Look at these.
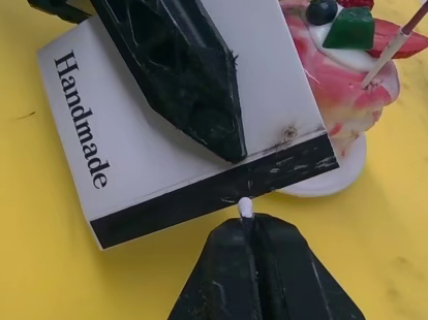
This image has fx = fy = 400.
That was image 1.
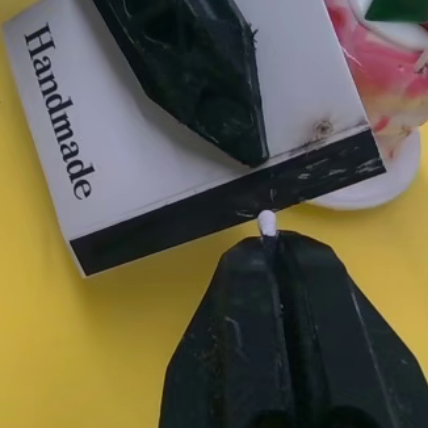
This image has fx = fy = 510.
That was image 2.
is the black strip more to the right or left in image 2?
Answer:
right
